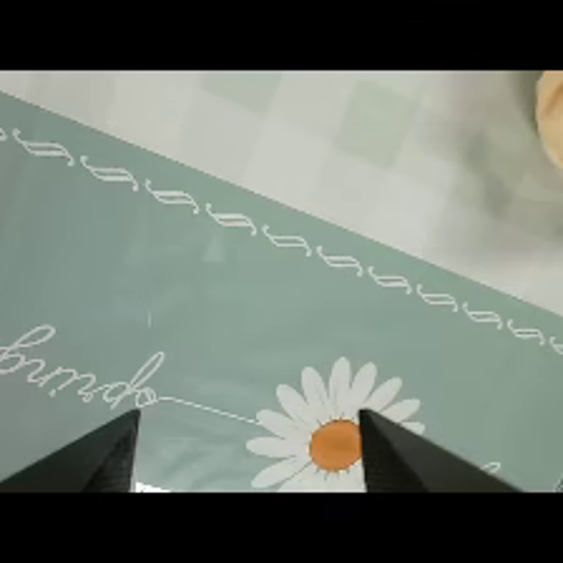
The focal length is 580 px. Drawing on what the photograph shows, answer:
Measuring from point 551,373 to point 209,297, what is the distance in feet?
0.79

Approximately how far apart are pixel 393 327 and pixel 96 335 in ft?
0.60

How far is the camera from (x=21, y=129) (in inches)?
11.78

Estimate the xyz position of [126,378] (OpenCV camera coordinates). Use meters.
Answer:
(-0.070, 0.039, 0.346)

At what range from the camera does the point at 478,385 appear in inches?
15.24

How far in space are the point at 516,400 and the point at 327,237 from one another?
18.0 cm

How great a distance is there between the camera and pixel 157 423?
0.36m

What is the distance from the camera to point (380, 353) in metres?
0.37

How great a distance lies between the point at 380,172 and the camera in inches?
13.24

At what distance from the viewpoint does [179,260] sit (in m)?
0.33

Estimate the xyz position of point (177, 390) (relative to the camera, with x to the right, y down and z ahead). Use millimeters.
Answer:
(-41, 48, 353)

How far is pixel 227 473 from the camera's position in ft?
1.22

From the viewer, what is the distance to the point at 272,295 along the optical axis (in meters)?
0.35

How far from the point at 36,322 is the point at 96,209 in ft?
0.24

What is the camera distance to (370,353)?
367 millimetres

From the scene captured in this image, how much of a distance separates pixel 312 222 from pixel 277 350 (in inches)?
3.19

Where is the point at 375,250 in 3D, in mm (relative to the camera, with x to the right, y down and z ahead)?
(80, -38, 349)

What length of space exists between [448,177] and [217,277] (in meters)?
0.15
